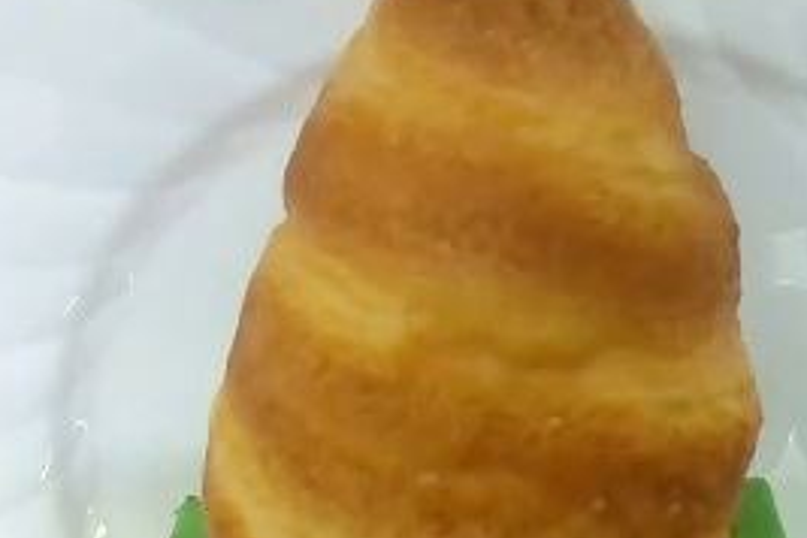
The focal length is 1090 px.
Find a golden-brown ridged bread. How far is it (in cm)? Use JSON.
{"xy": [488, 424], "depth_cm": 10.5}
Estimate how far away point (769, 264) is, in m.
0.132
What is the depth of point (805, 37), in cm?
11.8
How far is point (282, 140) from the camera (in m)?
0.130
